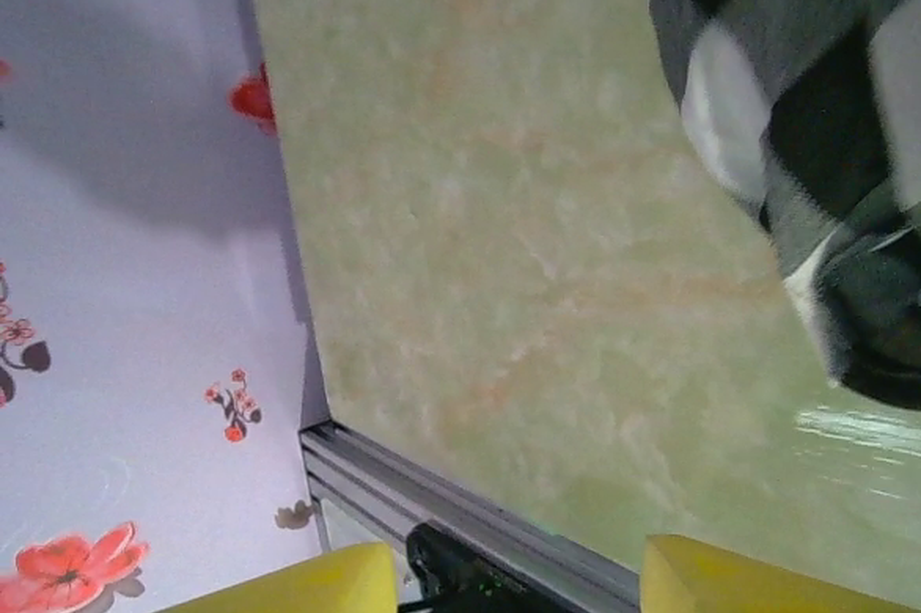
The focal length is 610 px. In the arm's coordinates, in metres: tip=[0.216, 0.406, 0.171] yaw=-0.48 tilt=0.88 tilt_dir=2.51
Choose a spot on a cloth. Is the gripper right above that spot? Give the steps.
Cloth: pixel (774, 36)
Where the gripper would land: (871, 354)
Error right in the picture ~ -0.030 m
Error up in the picture ~ 0.084 m
Picture right, in the arm's axes = (cos(yaw), sin(yaw)) = (cos(-0.48), sin(-0.48)) = (0.887, -0.462)
Picture up, in the arm's axes = (-sin(yaw), cos(yaw)) = (0.462, 0.887)
Move = error right * picture right + error up * picture up = -0.030 * (0.887, -0.462) + 0.084 * (0.462, 0.887) = (0.012, 0.088) m
New position = tip + move = (0.216, 0.406) + (0.012, 0.088) = (0.228, 0.494) m
Distance to move = sqrt(0.012**2 + 0.088**2) = 0.089 m
Lined up (within 0.02 m)? 0.089 >= 0.02, so no
